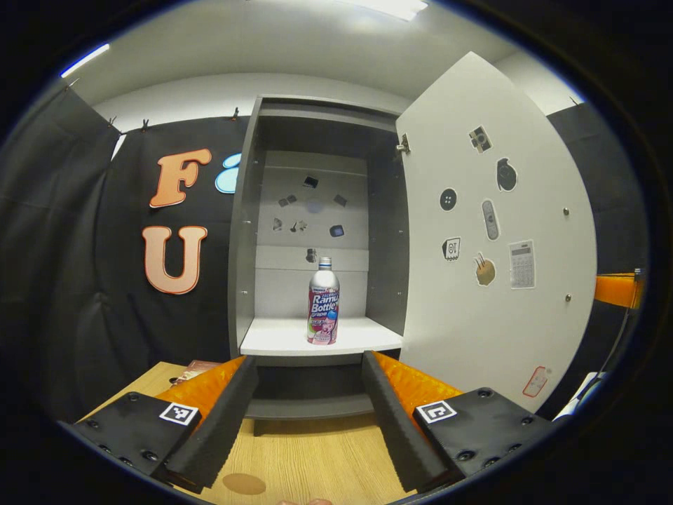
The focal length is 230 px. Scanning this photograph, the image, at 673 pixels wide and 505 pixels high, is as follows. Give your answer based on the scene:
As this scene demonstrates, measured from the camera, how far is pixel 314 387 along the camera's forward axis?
503 mm

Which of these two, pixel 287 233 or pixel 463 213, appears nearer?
pixel 463 213

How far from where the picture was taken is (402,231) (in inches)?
20.28

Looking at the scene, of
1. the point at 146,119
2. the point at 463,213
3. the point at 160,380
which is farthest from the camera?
the point at 146,119

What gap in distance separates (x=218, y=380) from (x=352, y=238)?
0.66 meters

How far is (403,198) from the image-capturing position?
0.51m

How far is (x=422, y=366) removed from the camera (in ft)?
1.13

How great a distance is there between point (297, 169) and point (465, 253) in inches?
23.94

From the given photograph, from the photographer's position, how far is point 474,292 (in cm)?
27.1

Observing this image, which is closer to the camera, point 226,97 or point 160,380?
point 160,380

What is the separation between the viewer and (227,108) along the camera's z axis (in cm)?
82.9

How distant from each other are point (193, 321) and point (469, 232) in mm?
920

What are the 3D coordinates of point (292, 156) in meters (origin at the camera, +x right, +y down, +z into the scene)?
(-0.142, -0.378, 0.701)

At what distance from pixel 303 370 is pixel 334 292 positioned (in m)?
0.38

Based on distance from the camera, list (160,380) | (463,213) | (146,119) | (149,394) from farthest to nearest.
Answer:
(146,119) > (160,380) > (149,394) > (463,213)

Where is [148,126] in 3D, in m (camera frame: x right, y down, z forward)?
(-0.960, -0.790, 0.688)

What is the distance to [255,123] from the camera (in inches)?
14.91

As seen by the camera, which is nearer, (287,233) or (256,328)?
(256,328)

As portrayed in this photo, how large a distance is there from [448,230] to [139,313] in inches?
44.26

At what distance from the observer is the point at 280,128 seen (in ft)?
1.61

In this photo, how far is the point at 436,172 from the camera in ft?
1.20

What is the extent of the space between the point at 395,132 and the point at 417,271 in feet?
1.31

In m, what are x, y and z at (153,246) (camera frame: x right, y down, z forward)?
(-0.736, -0.032, 0.686)
